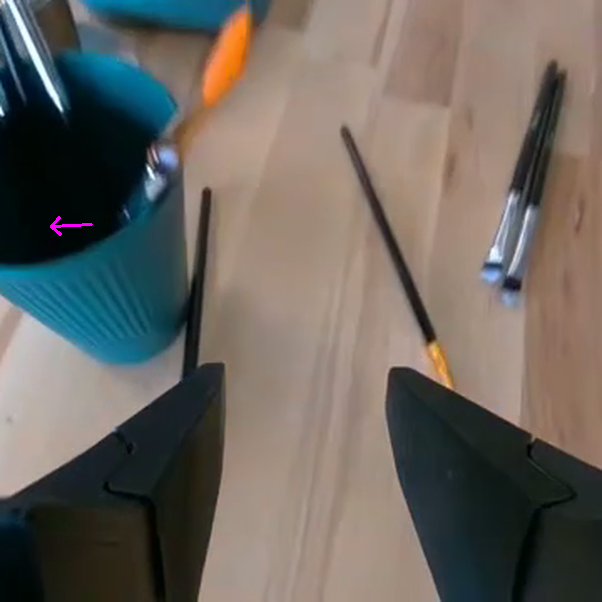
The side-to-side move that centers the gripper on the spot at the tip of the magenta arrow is 8.9 cm to the left.
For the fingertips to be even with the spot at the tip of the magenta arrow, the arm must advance 10.3 cm.
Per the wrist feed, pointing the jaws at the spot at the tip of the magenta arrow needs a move up.
